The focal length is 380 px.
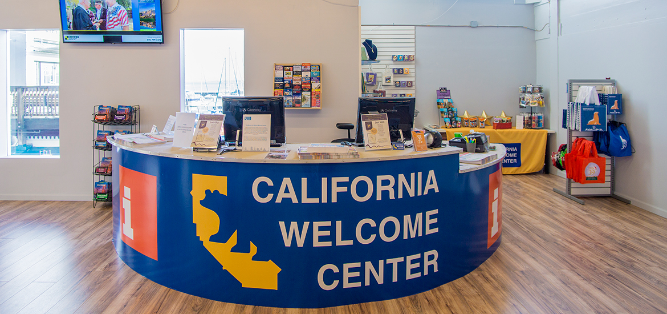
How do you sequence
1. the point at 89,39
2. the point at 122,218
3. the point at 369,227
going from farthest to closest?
the point at 89,39, the point at 122,218, the point at 369,227

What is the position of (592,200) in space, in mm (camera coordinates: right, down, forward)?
(3407, 573, 4953)

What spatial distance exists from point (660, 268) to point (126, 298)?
390cm

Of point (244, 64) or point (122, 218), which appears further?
point (244, 64)

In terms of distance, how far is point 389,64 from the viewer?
7.02 metres

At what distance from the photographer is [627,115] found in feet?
15.9

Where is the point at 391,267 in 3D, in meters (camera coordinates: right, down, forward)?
(0.38, 0.71, 2.43)

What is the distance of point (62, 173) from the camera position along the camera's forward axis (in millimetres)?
4926

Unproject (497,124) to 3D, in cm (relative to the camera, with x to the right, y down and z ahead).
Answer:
(294, -58, 673)

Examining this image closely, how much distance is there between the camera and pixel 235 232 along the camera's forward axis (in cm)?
235

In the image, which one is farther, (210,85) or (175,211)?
(210,85)

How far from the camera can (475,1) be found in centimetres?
708

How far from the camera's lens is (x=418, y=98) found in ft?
23.4

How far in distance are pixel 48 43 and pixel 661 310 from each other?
271 inches

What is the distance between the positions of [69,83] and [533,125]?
736 cm

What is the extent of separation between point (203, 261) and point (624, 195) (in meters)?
5.27

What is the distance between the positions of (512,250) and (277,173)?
7.49 ft

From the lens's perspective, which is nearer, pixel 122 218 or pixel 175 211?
pixel 175 211

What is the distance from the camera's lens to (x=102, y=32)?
4703 millimetres

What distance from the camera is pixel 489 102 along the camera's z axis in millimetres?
7234

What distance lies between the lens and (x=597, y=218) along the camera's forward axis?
4.20 meters

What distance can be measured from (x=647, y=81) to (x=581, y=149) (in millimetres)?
1038

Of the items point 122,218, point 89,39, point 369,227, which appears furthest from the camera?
point 89,39
